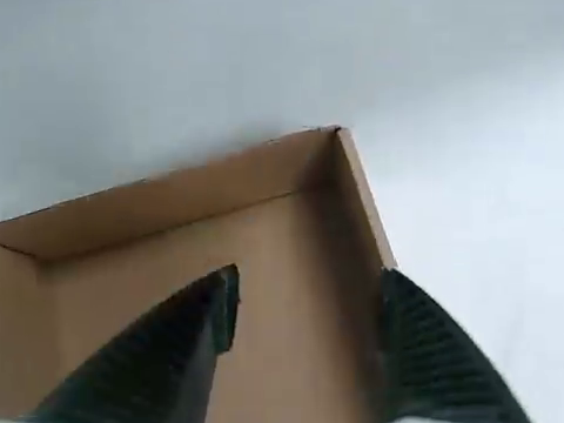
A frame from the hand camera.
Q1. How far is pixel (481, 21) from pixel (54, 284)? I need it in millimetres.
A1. Close to 251 mm.

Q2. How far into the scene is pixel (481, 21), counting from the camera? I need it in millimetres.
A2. Roughly 268 mm.

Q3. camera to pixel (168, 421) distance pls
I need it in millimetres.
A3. Somewhere near 83 mm.

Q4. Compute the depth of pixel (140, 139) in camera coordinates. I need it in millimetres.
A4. Approximately 286 mm.

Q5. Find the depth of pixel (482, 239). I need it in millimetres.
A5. Close to 241 mm.

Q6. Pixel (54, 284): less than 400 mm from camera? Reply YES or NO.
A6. YES

